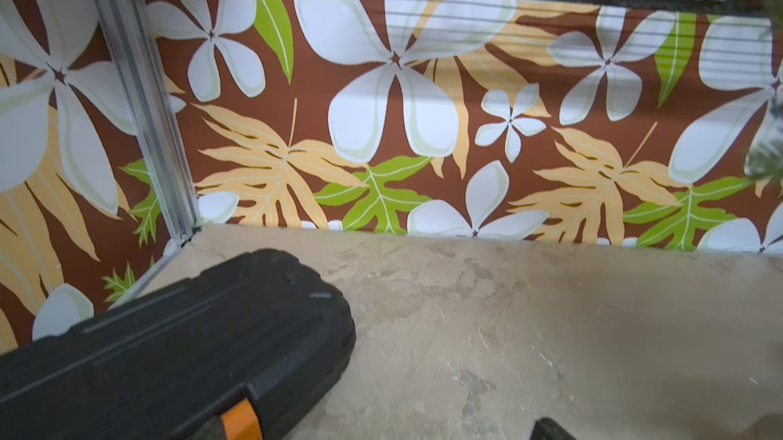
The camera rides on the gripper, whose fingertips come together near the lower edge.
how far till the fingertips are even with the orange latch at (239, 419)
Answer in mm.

Approx. 58mm

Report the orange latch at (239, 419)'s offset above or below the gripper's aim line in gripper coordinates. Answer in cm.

Down: 6.8cm

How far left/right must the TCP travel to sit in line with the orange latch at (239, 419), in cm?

Left: 8.1cm

